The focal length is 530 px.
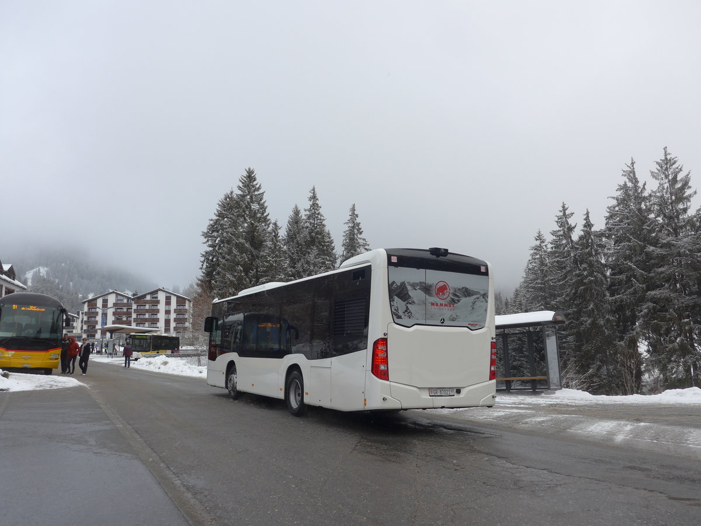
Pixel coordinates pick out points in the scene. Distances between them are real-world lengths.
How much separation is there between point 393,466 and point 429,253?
3.92 m

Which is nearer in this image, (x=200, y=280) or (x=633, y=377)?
(x=633, y=377)

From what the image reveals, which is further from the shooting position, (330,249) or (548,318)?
(330,249)

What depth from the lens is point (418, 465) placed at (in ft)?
21.0

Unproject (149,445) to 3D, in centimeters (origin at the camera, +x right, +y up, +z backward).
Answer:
(-293, -265, -768)

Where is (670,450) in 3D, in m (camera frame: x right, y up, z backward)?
(4.47, -2.62, -7.39)

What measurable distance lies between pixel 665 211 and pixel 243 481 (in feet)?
129

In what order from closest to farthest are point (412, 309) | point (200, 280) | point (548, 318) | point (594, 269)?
point (412, 309)
point (548, 318)
point (594, 269)
point (200, 280)

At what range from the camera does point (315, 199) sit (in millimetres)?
66938

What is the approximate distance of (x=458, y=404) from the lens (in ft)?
28.7

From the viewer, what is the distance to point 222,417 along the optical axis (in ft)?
35.8

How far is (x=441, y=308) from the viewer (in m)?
8.92

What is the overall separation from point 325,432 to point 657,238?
35.4 metres

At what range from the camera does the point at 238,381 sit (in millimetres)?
14023

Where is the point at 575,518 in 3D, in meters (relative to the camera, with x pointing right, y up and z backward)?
(1.85, -2.10, -4.35)

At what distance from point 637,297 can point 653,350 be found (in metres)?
4.43

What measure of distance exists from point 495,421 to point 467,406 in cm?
224

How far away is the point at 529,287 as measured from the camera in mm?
50344

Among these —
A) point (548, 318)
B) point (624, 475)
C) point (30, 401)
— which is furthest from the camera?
point (548, 318)

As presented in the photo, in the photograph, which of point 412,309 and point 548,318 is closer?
point 412,309

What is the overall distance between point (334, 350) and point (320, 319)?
31.5 inches

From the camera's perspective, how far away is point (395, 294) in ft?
28.2

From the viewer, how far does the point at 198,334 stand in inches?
1937
